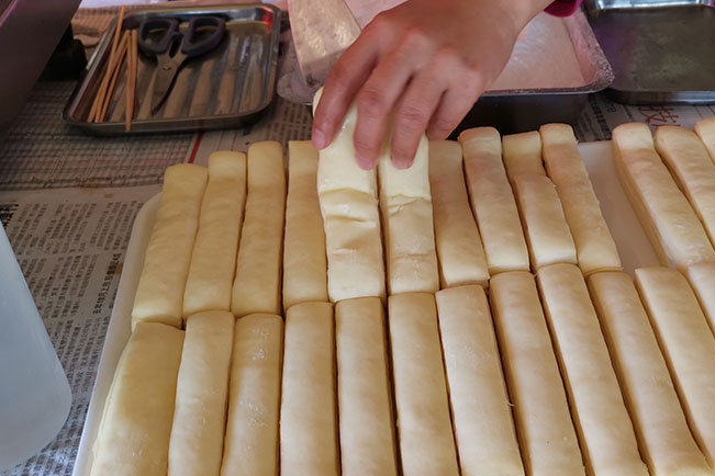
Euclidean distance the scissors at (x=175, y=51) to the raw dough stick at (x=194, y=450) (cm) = 48
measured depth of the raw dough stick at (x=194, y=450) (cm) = 55
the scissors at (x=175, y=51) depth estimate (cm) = 92
